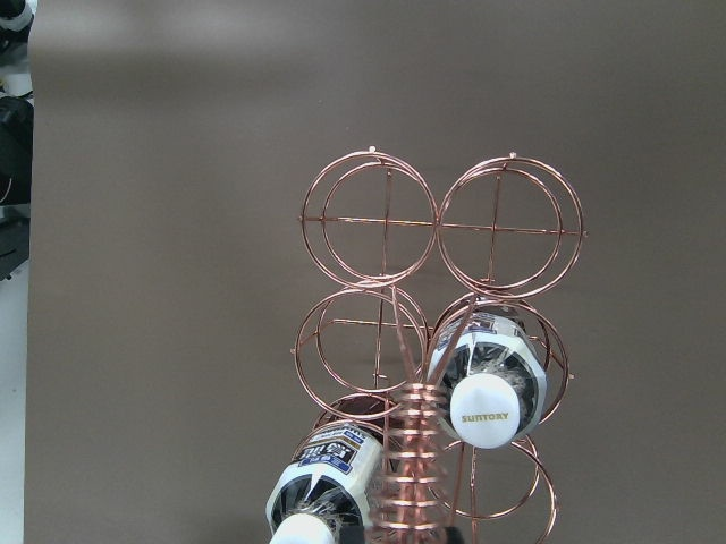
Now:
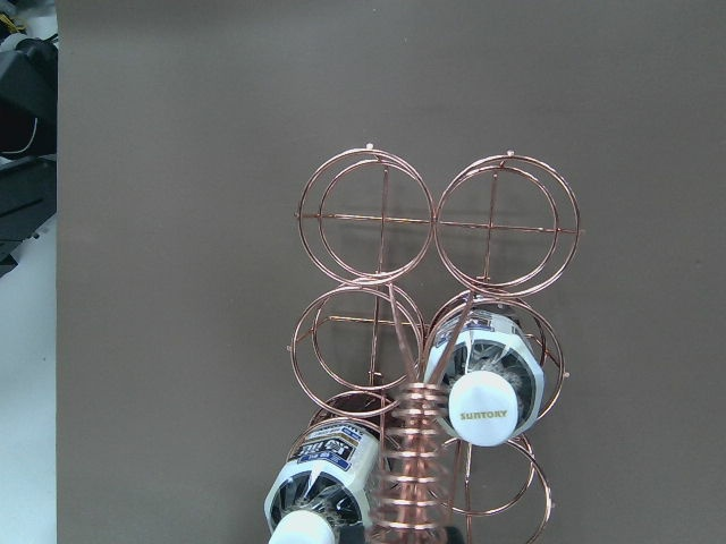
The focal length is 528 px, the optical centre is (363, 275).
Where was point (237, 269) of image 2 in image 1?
[193, 322]
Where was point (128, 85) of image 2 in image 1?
[98, 154]
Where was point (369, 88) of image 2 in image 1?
[314, 168]
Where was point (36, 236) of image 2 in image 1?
[9, 277]
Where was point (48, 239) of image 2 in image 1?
[20, 280]
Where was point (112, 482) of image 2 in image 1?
[76, 509]
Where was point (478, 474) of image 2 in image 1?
hidden
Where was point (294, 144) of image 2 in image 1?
[246, 214]
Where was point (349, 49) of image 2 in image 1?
[298, 132]
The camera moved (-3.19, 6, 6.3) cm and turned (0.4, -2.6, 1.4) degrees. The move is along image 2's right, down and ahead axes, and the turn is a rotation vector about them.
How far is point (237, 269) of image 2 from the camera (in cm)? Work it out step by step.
Match in image 1: (193, 322)
Lens distortion: small
Without the rotation = (193, 322) rotated by (-0.4, 2.6, -1.4) degrees = (220, 329)
Parallax in y = 329 - 269 = 60 px
Pixels from centre = 329 - 275 = 54 px
Depth = (focal length * move down - pixels from centre * move ahead) / parallax = (528 * 6 - 54 * 6.3) / 60 = (3168 - 340.2) / 60 = 2827.8 / 60 = 47.1 cm
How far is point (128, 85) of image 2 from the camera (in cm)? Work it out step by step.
Match in image 1: (98, 154)
Lens distortion: small
Without the rotation = (98, 154) rotated by (-0.4, 2.6, -1.4) degrees = (125, 166)
Parallax in y = 166 - 85 = 81 px
Pixels from centre = 166 - 275 = -109 px
Depth = (focal length * move down - pixels from centre * move ahead) / parallax = (528 * 6 - (-109) * 6.3) / 81 = (3168 - (-686.7)) / 81 = 3854.7 / 81 = 47.6 cm
